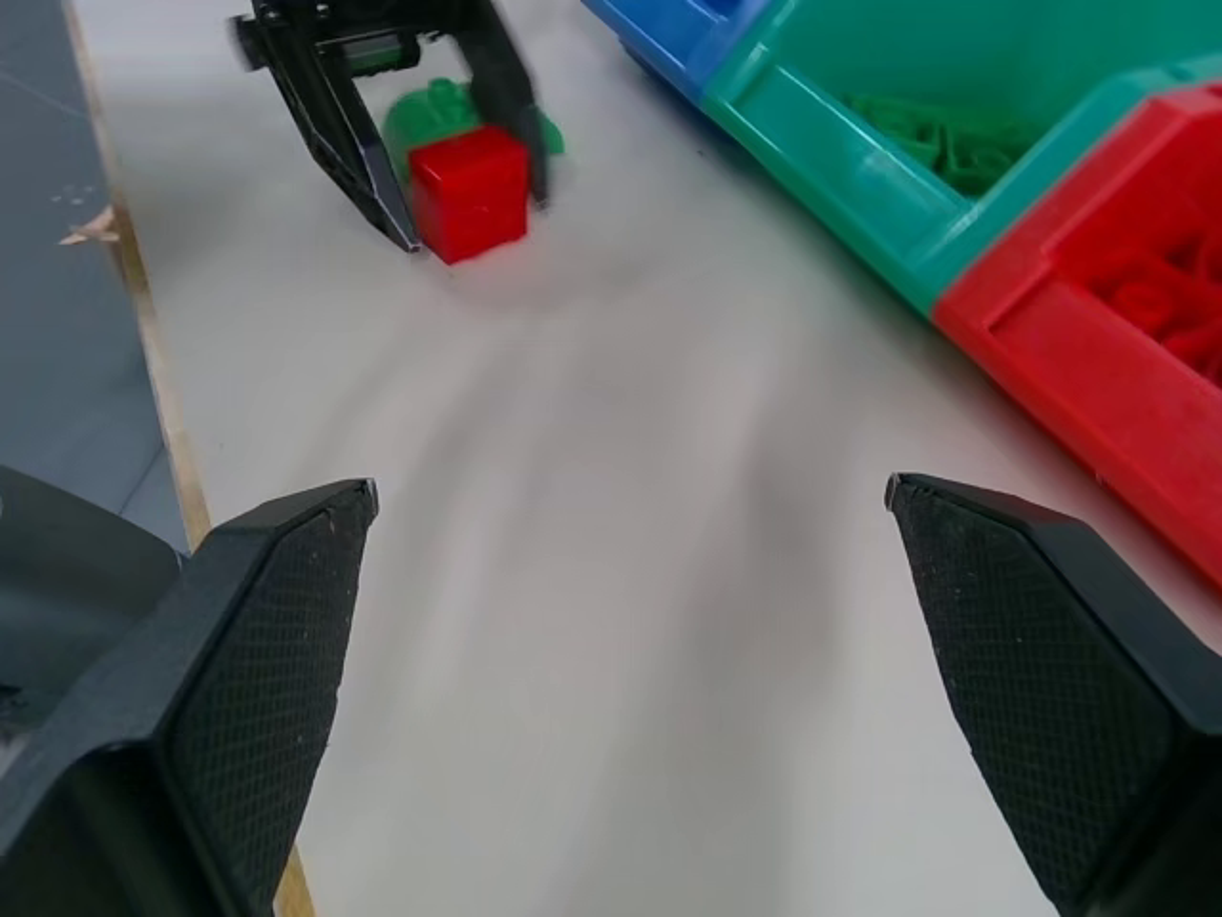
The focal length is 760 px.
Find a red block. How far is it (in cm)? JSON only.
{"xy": [468, 176], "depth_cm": 21.9}
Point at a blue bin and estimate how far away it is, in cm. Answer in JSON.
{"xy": [684, 39], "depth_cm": 26.8}
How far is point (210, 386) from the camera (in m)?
0.20
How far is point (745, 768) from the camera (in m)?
0.14
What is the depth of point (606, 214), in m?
0.26
